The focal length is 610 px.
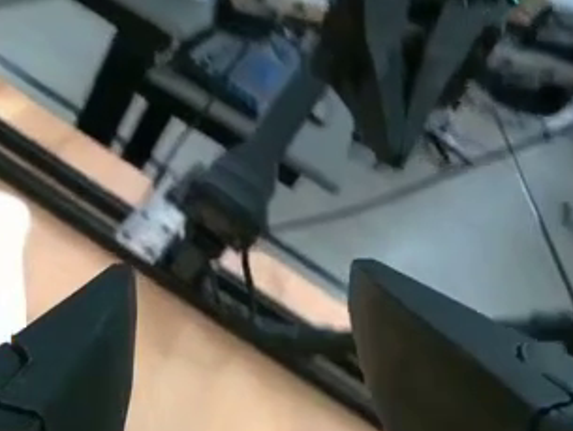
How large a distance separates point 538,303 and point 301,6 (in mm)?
3652

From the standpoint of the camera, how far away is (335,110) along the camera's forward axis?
1.284 metres

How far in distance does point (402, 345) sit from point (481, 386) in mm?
18

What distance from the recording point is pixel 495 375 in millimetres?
70

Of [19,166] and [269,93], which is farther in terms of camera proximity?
[269,93]

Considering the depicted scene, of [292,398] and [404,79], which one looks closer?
[404,79]

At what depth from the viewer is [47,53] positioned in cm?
281.1

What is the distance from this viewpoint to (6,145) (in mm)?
677

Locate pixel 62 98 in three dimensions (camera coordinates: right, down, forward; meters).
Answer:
(-1.002, -0.521, 2.585)

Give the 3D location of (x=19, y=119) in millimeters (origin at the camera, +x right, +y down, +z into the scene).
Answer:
(-348, -124, 744)

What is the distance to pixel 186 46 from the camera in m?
0.964

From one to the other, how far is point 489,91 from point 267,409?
0.405m

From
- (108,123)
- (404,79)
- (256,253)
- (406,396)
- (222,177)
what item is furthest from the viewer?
(108,123)

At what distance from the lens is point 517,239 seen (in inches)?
169.69

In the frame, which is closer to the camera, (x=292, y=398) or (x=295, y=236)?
(x=292, y=398)

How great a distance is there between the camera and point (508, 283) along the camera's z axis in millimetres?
3648

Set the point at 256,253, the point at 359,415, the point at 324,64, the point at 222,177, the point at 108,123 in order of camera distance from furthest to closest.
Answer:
1. the point at 108,123
2. the point at 256,253
3. the point at 359,415
4. the point at 222,177
5. the point at 324,64

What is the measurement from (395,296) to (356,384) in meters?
0.642

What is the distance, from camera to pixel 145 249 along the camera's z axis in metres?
0.665

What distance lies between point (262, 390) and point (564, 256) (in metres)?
4.311

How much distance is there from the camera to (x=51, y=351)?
0.069m

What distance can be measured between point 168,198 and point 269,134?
183 millimetres

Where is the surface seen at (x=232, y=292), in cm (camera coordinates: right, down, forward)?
(-6.4, 8.7, 69.8)
